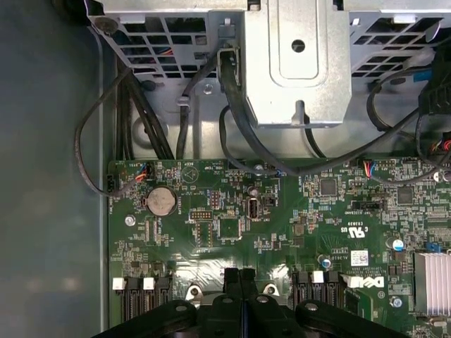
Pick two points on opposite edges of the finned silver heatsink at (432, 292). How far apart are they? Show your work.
Actual size ≈ 4.4 cm
Edge pixels: (432, 253), (432, 315)
Size in the image = 315 − 253 = 62 px
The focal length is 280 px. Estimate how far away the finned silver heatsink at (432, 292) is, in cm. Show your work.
Depth = focal length × actual size ÷ size in the image = 280 × 4.4 ÷ 62 = 19.9 cm
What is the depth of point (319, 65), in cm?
12.6
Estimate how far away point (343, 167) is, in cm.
20.8
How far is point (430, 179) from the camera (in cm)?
20.8
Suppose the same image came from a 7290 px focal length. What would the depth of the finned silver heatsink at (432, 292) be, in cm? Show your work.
Depth = focal length × actual size ÷ size in the image = 7290 × 4.4 ÷ 62 = 517.4 cm
